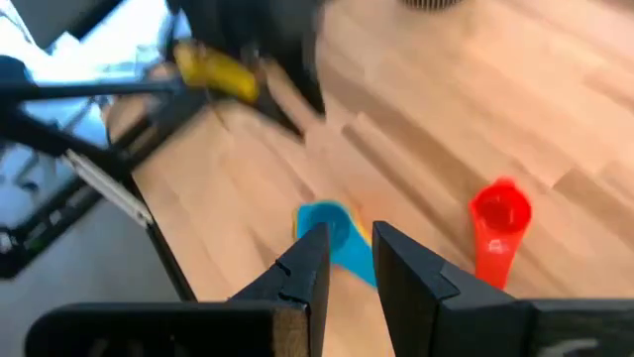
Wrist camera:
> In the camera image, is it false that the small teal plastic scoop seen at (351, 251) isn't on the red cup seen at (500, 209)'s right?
no
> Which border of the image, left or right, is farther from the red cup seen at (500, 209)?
left
